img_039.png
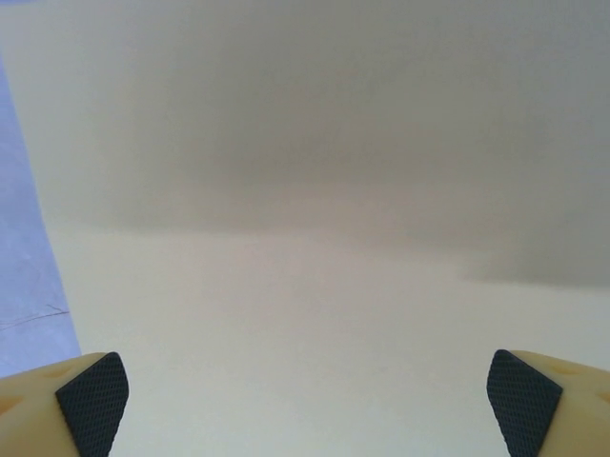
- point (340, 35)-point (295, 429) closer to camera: point (340, 35)
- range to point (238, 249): 12.8 cm
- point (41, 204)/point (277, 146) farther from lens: point (41, 204)
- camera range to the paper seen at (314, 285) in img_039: 12.7 cm
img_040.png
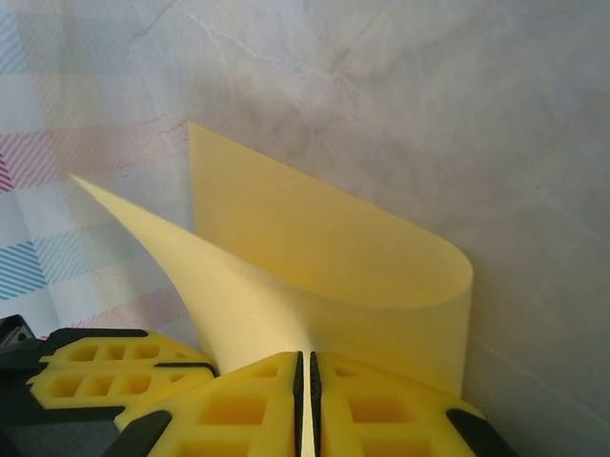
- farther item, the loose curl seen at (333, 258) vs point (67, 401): point (67, 401)
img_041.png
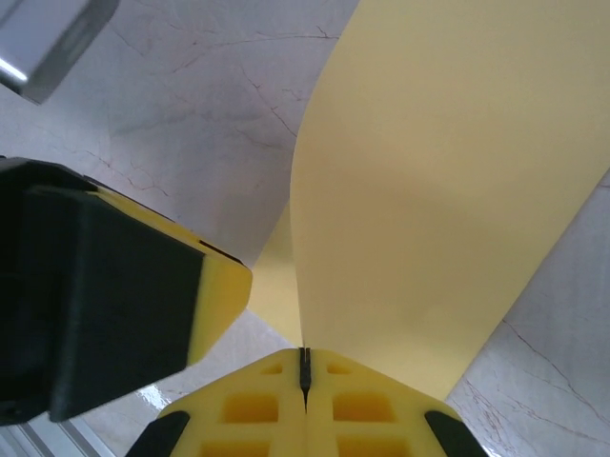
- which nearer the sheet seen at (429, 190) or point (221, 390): point (221, 390)
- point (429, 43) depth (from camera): 14.5 cm
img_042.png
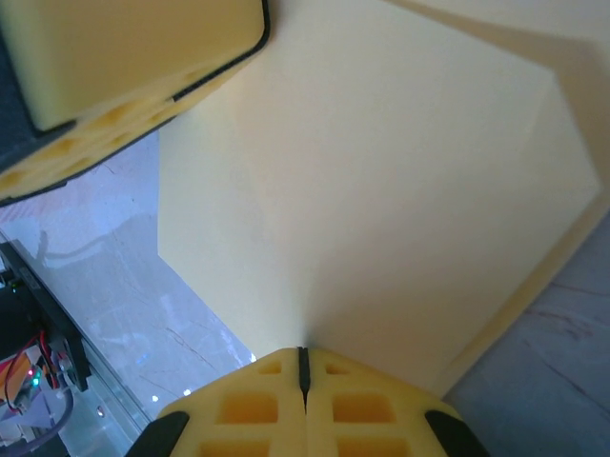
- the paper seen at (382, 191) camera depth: 6.4 cm
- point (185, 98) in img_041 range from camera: 20.1 cm
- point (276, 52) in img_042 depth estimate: 7.0 cm
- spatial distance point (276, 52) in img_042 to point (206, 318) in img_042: 9.0 cm
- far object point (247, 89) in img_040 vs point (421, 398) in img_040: point (247, 89) in img_040
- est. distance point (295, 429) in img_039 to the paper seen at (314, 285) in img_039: 6.3 cm
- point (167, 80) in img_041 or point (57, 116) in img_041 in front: point (167, 80) in img_041
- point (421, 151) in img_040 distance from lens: 6.1 cm
